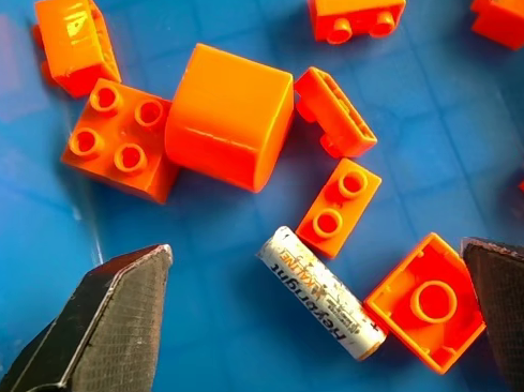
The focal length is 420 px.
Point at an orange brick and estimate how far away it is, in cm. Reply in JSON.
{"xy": [338, 209], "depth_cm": 13.5}
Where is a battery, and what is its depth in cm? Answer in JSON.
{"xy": [322, 292], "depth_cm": 12.6}
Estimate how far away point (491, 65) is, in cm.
15.3
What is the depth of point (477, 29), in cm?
15.4
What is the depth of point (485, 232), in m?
0.142
